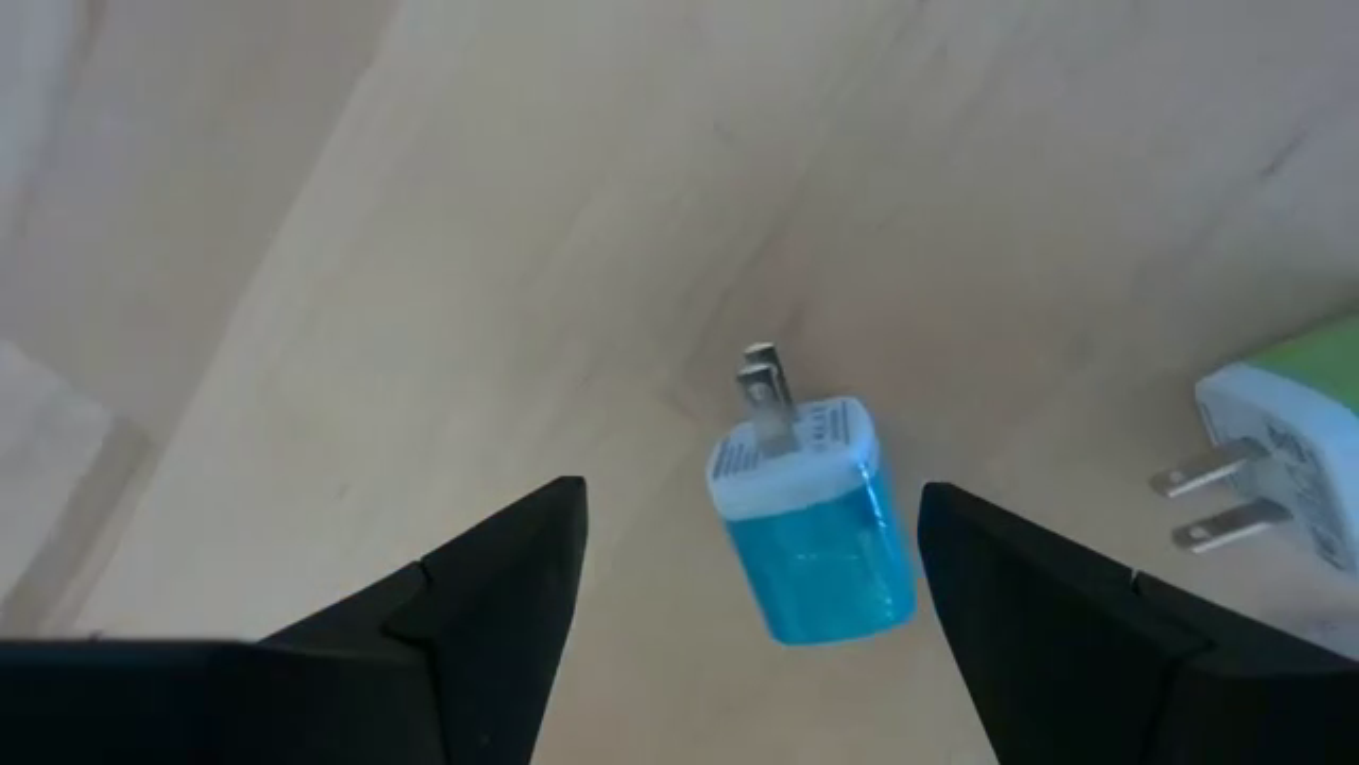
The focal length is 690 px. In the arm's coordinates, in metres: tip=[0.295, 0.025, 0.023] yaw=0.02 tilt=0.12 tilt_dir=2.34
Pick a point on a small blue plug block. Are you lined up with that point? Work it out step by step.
Small blue plug block: at (816, 540)
Spot straight below the gripper: (749, 497)
Error right in the picture ≈ 0.011 m
Error up in the picture ≈ -0.007 m
Picture right, in the arm's axes = (cos(yaw), sin(yaw)) = (cos(0.02), sin(0.02)) = (1.000, 0.020)
Picture up, in the arm's axes = (-sin(yaw), cos(yaw)) = (-0.020, 1.000)
Move = error right * picture right + error up * picture up = 0.011 * (1.000, 0.020) + (-0.007) * (-0.020, 1.000) = (0.011, -0.007) m
New position = tip + move = (0.295, 0.025) + (0.011, -0.007) = (0.306, 0.018) m
Length of the move = sqrt(0.011^2 + (-0.007)^2) = 0.013 m
Lined up (within 0.02 m)? 0.013 < 0.02, so yes
